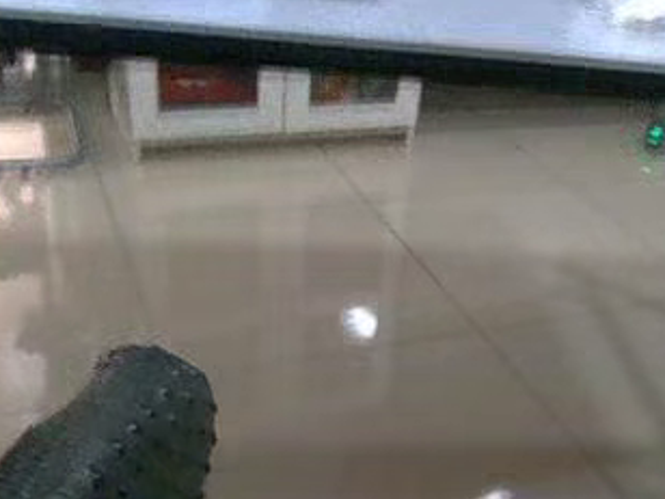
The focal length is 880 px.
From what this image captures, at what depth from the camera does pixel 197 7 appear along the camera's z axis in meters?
0.581

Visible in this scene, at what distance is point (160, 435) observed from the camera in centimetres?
8.6

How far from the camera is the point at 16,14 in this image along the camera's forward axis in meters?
0.543

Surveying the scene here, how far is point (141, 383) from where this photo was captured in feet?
0.288

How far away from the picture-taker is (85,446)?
0.249 feet

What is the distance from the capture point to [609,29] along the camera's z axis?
2.063ft

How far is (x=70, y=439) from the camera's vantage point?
7.7 centimetres

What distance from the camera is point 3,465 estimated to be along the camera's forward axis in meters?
0.074
